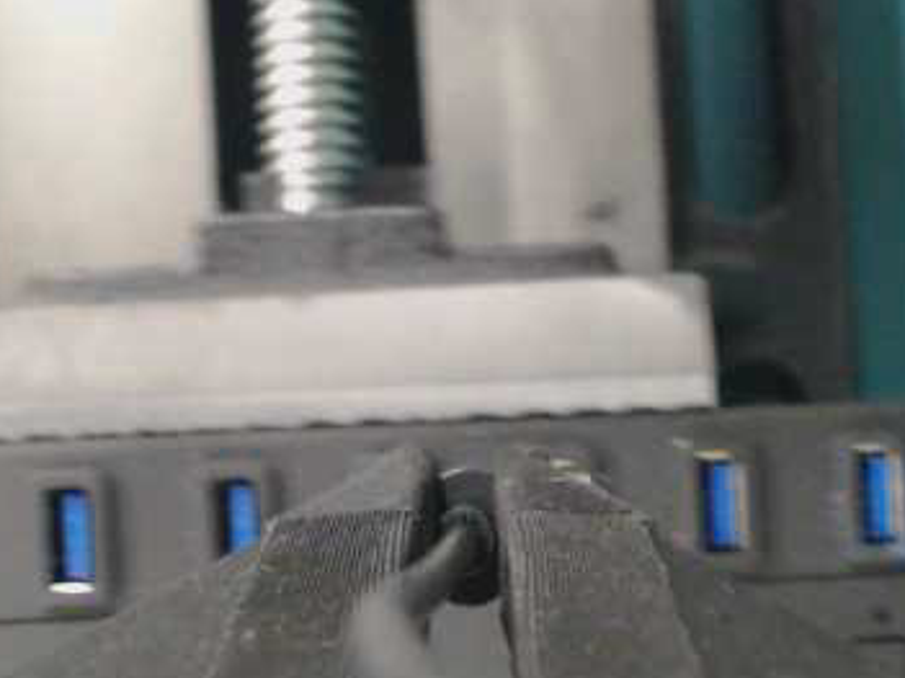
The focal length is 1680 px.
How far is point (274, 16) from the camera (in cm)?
23.0
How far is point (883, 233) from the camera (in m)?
0.277
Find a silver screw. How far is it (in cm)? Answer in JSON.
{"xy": [310, 106], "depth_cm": 22.8}
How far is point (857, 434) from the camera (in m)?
0.220
